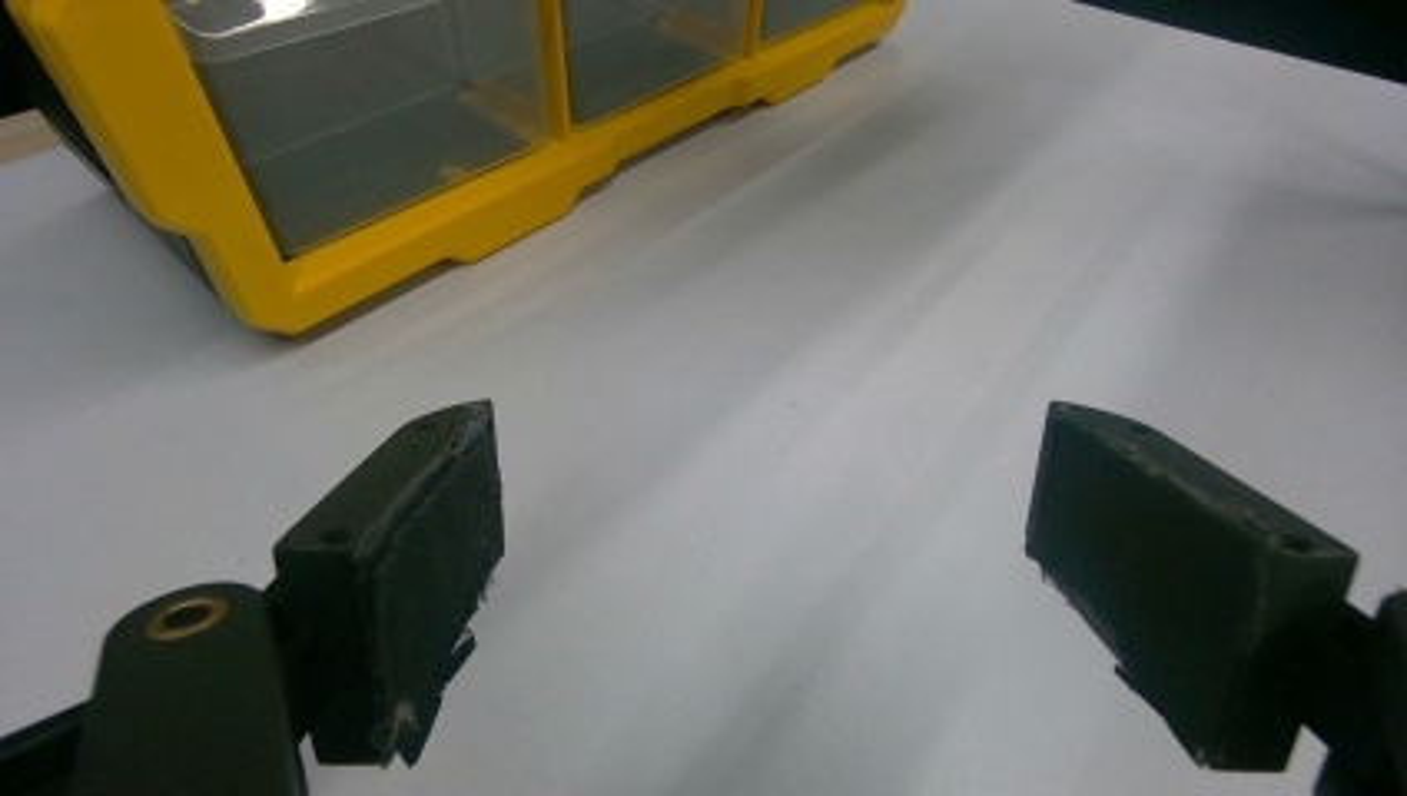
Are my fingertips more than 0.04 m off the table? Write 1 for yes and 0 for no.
1
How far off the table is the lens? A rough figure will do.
The camera is at 0.18 m.
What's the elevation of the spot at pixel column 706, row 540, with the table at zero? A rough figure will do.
It's 0.00 m up.
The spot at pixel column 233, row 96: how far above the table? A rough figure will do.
It's 0.09 m up.
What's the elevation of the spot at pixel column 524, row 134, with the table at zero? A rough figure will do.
Its height is 0.03 m.
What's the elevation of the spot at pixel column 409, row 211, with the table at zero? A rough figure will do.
It's 0.03 m up.
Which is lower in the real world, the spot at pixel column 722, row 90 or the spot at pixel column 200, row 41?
The spot at pixel column 722, row 90 is lower.
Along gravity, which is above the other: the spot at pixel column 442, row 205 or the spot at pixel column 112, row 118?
The spot at pixel column 112, row 118 is higher.
